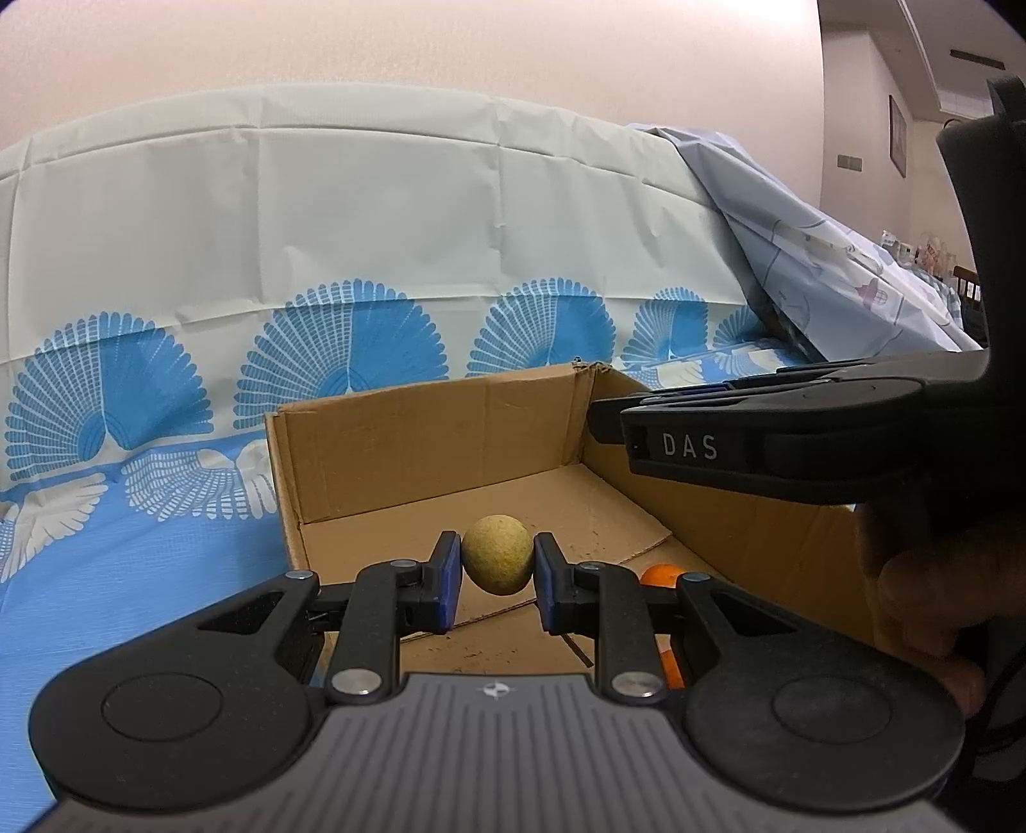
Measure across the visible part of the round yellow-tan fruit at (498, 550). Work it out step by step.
Actual size ≈ 2.5 cm
Opposite edges: (498, 514), (498, 595)
Apparent size = 595 − 514 = 81 px
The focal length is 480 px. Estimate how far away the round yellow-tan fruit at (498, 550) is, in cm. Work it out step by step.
Depth = focal length × actual size / apparent size = 480 × 2.5 / 81 = 14.8 cm
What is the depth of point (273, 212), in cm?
45.2
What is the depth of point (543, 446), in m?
0.431
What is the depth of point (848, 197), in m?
2.060
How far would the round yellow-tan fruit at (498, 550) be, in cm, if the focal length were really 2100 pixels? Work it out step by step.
Depth = focal length × actual size / apparent size = 2100 × 2.5 / 81 = 64.8 cm
